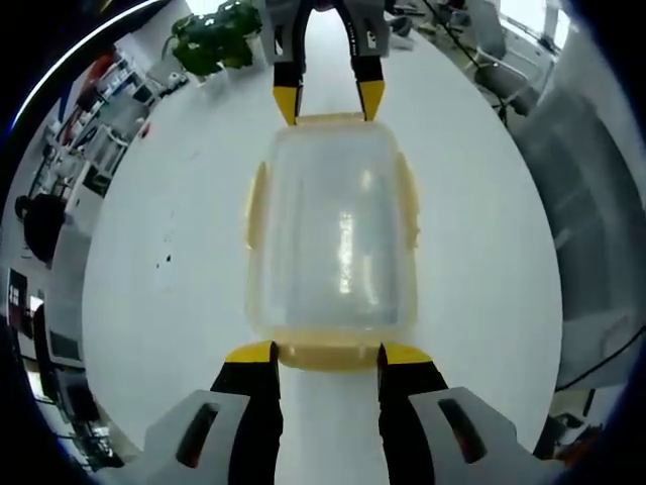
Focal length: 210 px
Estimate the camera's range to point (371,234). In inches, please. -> roughly 6.9 inches
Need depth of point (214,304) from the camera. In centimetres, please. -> roughly 23.5 centimetres
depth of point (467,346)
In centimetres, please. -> roughly 17.2 centimetres
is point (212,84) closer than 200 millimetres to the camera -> no
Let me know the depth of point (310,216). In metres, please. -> roughly 0.186 metres
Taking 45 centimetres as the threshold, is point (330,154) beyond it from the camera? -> no
